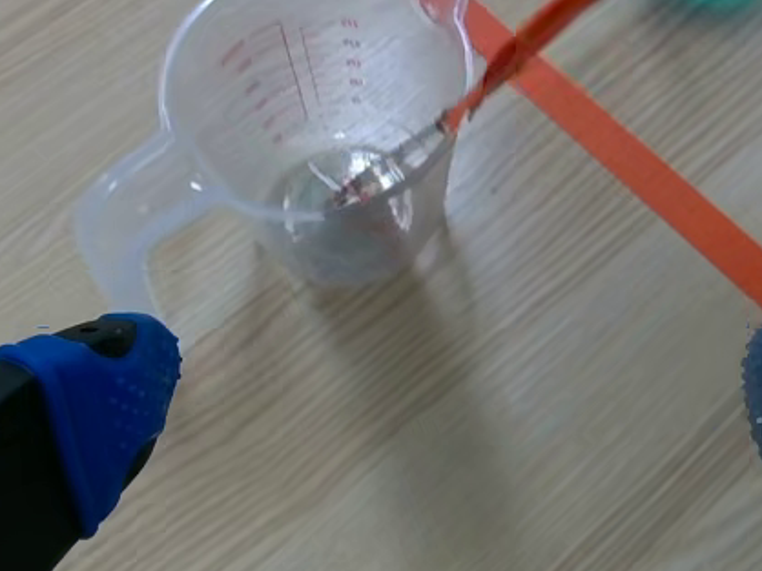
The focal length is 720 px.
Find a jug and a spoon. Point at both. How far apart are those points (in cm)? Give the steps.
Jug: pixel (318, 117), depth ≈ 28.8 cm
Spoon: pixel (518, 44), depth ≈ 31.3 cm
Difference across the image ≈ 9.3 cm
Depth difference = 31.3 - 28.8 = 2.5 cm
Straight-line distance = √(difference across the image² + depth difference²) = √(9.3² + 2.5²) = 9.6 cm
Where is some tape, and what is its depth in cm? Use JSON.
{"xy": [637, 172], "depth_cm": 29.2}
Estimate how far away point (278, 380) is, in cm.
26.7
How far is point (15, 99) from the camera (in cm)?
31.9
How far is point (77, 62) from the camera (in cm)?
32.4
